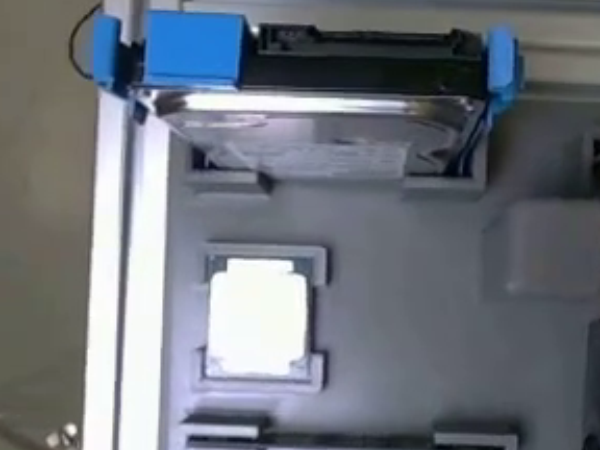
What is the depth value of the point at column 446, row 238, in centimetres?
approx. 36.4 centimetres

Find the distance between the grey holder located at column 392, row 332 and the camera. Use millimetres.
approx. 362 millimetres

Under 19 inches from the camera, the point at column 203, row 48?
yes

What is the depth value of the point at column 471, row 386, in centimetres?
approx. 35.6 centimetres

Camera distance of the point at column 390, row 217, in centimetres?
approx. 36.7 centimetres

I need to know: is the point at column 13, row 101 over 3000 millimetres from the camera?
no

